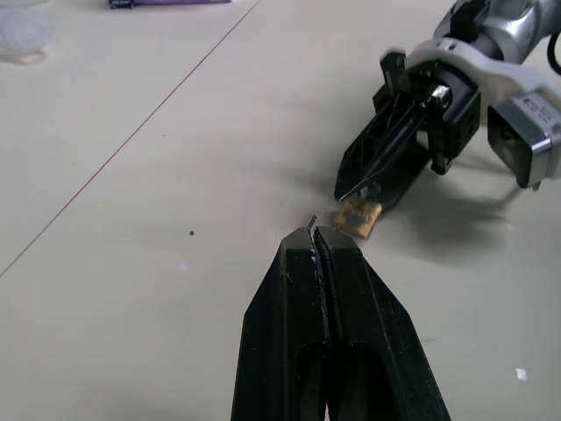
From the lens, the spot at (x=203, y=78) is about 31.8 centimeters away.
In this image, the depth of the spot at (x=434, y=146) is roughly 20.6 centimeters.
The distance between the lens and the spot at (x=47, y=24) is 38.0 centimeters.
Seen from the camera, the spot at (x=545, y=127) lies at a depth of 16.4 centimeters.
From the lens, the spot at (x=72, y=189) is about 23.4 centimeters away.
